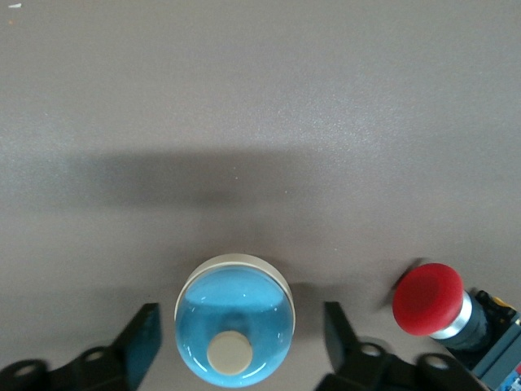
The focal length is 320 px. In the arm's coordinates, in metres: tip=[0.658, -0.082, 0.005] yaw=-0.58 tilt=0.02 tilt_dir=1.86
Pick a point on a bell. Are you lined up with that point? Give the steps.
Bell: at (234, 320)
Spot straight below the gripper: (241, 311)
Offset right in the image: about -0.001 m
Offset up in the image: about 0.007 m (measured in the arm's xy plane; from this camera angle, the point appears below the landing spot)
Image right, in the arm's axes = (cos(yaw), sin(yaw)) = (cos(-0.58), sin(-0.58)) = (0.836, -0.548)
Image up, in the arm's axes = (-sin(yaw), cos(yaw)) = (0.548, 0.836)
Move = offset right * image right + offset up * image up = -0.001 * (0.836, -0.548) + 0.007 * (0.548, 0.836) = (0.003, 0.006) m
Goal = tip + move = (0.658, -0.082) + (0.003, 0.006) = (0.661, -0.076) m
Distance to move = sqrt(0.003^2 + 0.006^2) = 0.007 m
Lined up (within 0.02 m)? 0.007 < 0.02, so yes
